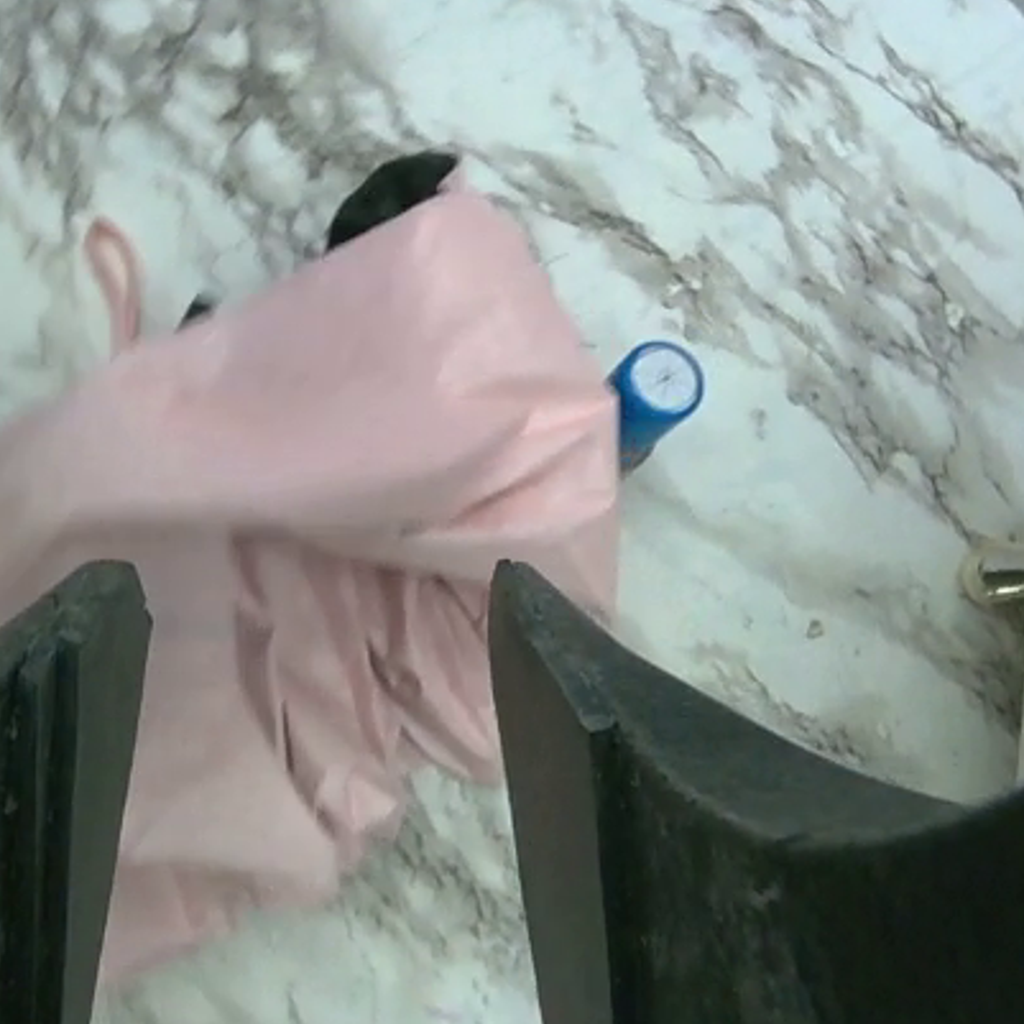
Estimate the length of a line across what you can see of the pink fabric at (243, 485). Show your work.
Physical size ≈ 22.5 cm
Edge pixels: (93, 230), (410, 769)
Apparent size = √((410 - 93)² + (769 - 230)²) = 625 px
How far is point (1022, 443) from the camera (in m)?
0.433
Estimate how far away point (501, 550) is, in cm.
28.2
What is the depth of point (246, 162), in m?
0.431
